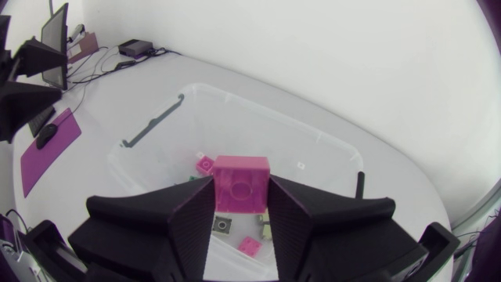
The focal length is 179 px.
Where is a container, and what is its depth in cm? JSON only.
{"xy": [158, 126], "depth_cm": 23.9}
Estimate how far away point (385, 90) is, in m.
0.404
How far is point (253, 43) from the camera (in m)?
0.562
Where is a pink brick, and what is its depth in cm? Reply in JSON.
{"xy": [241, 180], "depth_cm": 9.9}
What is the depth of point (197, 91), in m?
0.272
